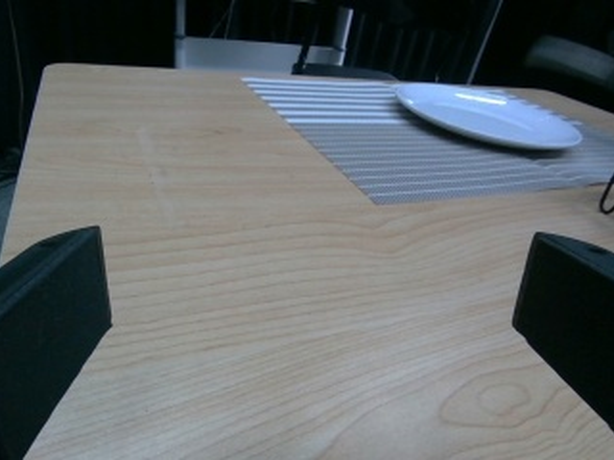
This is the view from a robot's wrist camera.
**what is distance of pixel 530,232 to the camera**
The camera is 29.5 cm from pixel 530,232.

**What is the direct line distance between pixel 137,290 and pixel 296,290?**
I get 7.4 cm.

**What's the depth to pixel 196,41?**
It's 171.6 cm away.

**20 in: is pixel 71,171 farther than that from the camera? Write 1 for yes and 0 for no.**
0

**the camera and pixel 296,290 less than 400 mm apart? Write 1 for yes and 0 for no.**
1

